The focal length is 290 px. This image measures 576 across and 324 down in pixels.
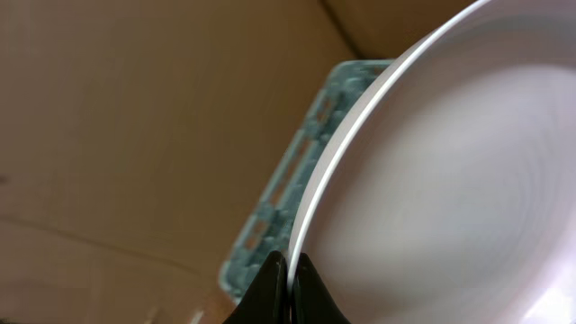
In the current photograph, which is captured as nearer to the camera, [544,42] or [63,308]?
[544,42]

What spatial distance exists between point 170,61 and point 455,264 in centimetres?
49.9

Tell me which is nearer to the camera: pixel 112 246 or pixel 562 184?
pixel 562 184

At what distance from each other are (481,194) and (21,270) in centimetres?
57.8

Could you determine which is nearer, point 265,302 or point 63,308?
point 265,302

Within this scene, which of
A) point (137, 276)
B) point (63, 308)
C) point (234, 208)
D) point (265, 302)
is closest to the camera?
point (265, 302)

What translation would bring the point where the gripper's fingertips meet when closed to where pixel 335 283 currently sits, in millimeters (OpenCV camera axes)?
(20, 15, 24)

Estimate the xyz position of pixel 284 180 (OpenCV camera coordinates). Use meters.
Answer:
(-0.008, 0.035, 0.577)

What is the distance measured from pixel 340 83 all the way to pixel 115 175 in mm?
455

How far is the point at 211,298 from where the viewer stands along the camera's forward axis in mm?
660

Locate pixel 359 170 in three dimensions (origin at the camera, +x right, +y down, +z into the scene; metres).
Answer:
(0.029, 0.003, 0.119)

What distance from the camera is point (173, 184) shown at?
0.541 meters

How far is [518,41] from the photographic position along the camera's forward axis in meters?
0.117

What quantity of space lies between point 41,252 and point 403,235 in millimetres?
528

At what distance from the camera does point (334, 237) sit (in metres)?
0.117

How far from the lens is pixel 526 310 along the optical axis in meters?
0.161

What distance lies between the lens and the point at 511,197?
14.7 cm

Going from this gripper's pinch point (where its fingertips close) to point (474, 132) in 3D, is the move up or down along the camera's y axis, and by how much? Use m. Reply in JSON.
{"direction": "up", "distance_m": 0.047}

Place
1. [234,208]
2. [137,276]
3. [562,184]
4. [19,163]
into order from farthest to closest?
[234,208], [137,276], [19,163], [562,184]

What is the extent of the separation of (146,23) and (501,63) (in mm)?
492

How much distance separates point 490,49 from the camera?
11.6 centimetres

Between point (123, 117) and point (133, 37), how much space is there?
12.5cm

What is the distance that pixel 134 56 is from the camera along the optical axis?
454 mm

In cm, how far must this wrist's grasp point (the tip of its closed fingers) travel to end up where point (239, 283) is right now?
48.1

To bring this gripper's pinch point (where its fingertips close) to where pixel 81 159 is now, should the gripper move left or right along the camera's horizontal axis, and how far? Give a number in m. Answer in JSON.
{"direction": "left", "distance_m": 0.313}

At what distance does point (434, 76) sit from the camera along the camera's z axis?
4.54 inches

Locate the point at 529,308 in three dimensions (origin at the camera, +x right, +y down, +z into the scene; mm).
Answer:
(134, 81, 161)
